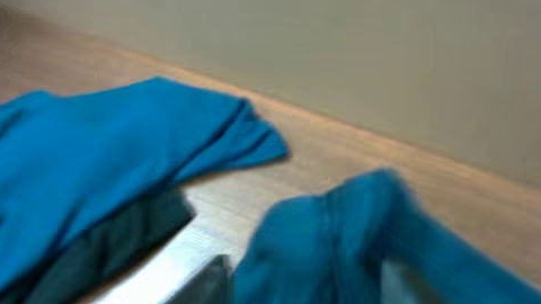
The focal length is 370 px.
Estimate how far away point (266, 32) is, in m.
0.367
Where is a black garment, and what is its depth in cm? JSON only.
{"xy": [125, 235], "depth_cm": 30.2}
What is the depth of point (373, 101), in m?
0.369
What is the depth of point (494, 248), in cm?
31.1
